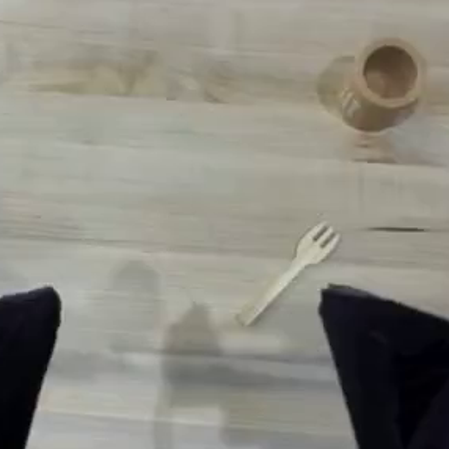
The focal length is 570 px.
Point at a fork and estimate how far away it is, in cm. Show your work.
Position in the image: (288, 277)
Edge pixels: (239, 321), (333, 228)
Apparent span = √((333 − 239)² + (321 − 228)²) = 132 px
Actual span ≈ 11.4 cm
Distance = focal length × actual span / apparent span = 570 × 11.4 / 132 = 49.2 cm
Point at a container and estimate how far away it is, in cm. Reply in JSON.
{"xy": [377, 83], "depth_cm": 48.8}
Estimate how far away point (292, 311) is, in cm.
49.4
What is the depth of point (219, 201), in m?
0.506
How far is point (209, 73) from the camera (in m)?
0.519
